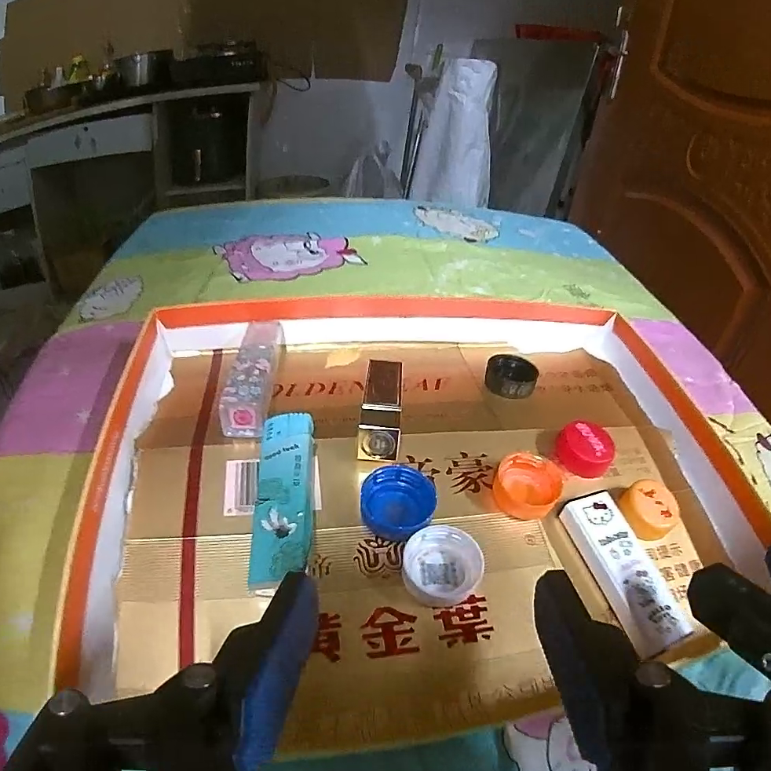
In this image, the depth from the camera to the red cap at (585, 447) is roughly 228 mm.
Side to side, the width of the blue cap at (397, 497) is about 30 mm.
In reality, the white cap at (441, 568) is 31 mm wide.
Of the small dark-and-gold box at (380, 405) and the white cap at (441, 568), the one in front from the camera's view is the white cap.
